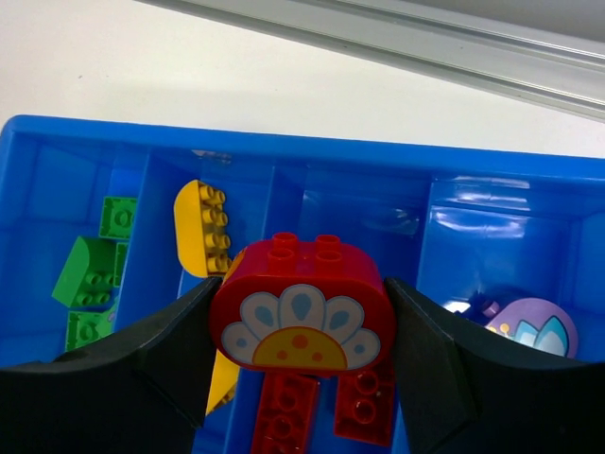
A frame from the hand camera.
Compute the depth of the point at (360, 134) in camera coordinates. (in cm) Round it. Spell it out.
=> Twenty-six centimetres.
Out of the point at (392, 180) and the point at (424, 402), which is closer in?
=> The point at (424, 402).
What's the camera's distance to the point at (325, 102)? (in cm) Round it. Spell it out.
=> Twenty-six centimetres.
